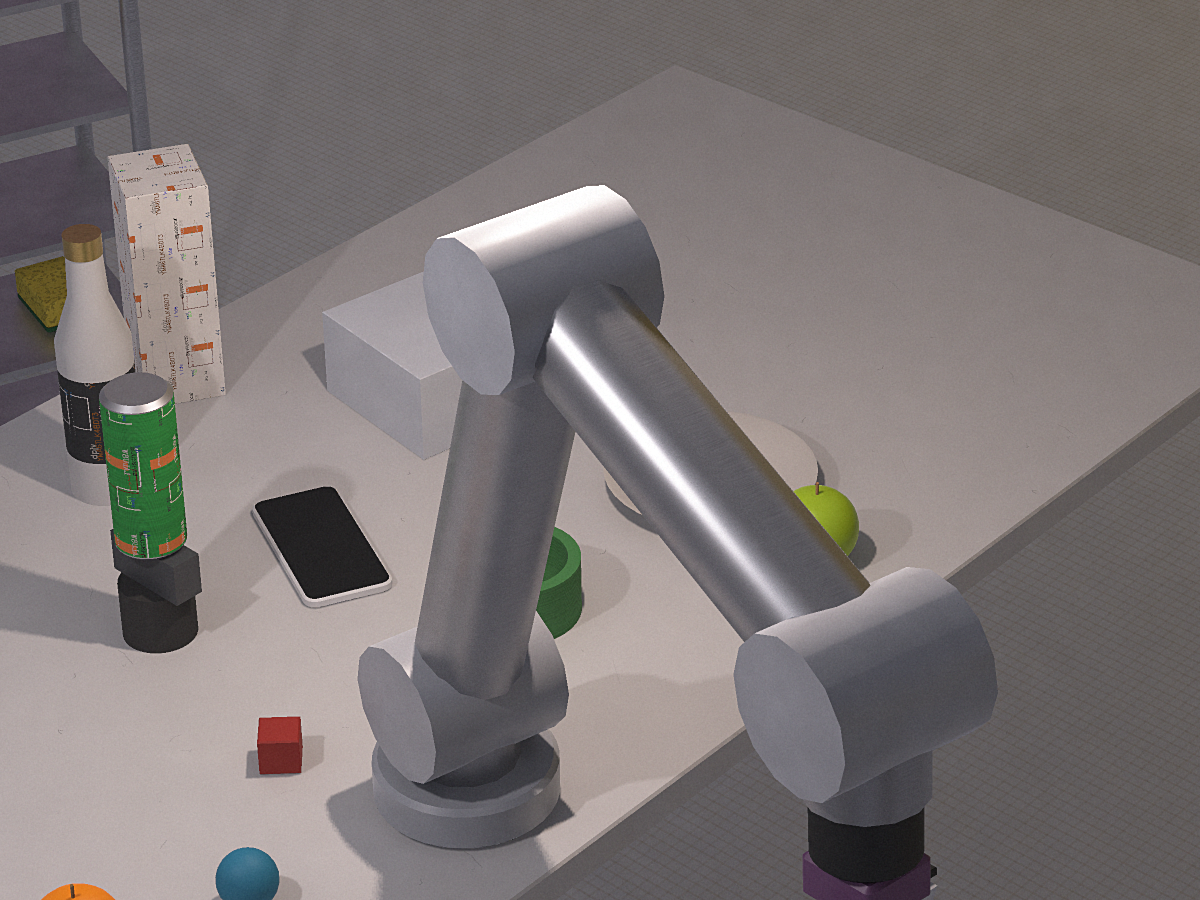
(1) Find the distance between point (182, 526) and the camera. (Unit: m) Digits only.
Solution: 2.43
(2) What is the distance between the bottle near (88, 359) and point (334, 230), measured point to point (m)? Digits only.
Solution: 1.85
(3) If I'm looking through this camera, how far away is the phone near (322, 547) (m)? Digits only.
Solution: 2.57
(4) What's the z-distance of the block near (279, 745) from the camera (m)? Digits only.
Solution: 2.33
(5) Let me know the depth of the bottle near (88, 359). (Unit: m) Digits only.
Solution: 2.56
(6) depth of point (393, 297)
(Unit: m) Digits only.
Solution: 2.75
